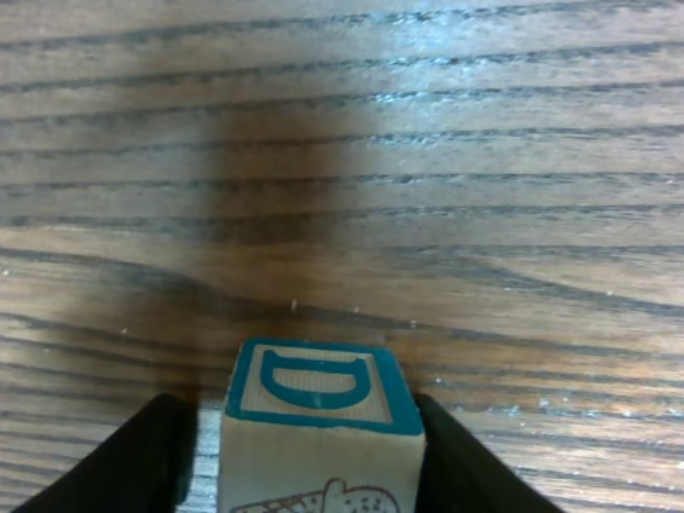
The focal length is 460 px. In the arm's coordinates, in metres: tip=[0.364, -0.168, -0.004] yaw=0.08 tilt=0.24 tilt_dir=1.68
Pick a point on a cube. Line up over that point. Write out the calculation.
Cube: at (324, 442)
Spot straight below the gripper: (278, 414)
Gap right in the picture ≈ 0.007 m
Gap up in the picture ≈ 0.013 m, after correcting for the viewing angle (in raw pixels, the point is below the landing spot)
Picture right, in the arm's axes = (cos(yaw), sin(yaw)) = (cos(0.08), sin(0.08)) = (0.997, 0.080)
Picture up, in the arm's axes = (-sin(yaw), cos(yaw)) = (-0.080, 0.997)
Move = gap right × picture right + gap up × picture up = 0.007 × (0.997, 0.080) + 0.013 × (-0.080, 0.997) = (0.006, 0.014) m
New position = tip + move = (0.364, -0.168) + (0.006, 0.014) = (0.370, -0.154) m
Length of the move = √(0.006² + 0.014²) = 0.015 m
Lined up already (within 0.02 m)? 0.015 < 0.02, so yes
